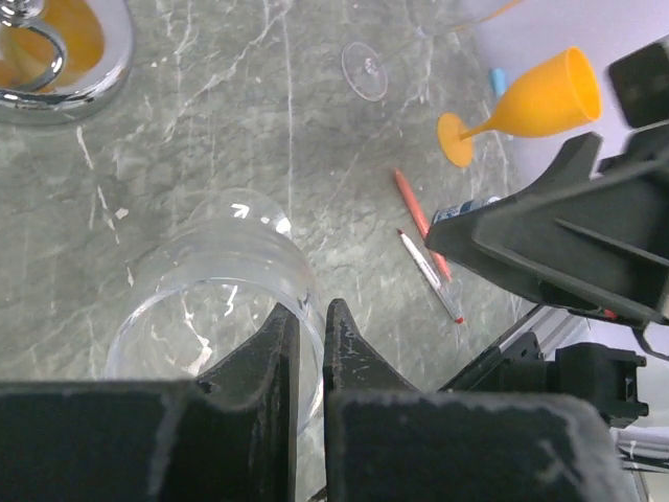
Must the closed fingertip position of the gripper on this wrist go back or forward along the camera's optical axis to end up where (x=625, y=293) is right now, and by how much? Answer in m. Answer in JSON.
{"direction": "forward", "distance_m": 0.037}

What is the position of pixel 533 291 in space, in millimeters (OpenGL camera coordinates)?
(106, -21, -238)

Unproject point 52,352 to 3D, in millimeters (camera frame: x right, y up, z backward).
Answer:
(-167, -60, -265)

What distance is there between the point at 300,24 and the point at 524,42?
1.374 feet

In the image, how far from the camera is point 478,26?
2.335 ft

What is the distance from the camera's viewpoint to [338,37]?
0.48 metres

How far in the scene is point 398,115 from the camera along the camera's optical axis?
525 millimetres

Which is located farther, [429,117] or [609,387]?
[429,117]

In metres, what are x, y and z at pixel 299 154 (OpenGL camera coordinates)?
(-0.032, 0.089, -0.417)

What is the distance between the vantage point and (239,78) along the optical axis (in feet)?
1.28

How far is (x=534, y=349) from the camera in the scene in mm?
602

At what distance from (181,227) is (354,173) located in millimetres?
194

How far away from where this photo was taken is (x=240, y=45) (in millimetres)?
398

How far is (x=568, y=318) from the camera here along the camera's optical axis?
2.310 ft

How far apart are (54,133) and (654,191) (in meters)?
0.34

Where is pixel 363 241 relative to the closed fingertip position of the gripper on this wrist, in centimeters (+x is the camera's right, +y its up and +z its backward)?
(3.4, 2.8, -29.9)

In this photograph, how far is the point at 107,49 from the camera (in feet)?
1.00

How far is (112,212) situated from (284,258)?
0.595ft

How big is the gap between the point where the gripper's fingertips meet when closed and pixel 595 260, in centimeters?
12.1

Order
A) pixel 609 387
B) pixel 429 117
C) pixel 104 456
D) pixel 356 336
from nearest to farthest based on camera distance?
pixel 104 456 → pixel 356 336 → pixel 609 387 → pixel 429 117

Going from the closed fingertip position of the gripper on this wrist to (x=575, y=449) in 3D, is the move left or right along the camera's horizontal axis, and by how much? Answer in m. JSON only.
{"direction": "right", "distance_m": 0.022}

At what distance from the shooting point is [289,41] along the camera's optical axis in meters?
0.44

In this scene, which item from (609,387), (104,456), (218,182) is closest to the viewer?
(104,456)

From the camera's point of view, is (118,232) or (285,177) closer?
(118,232)

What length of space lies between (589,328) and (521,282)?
24.26 inches

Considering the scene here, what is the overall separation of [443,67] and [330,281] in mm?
375
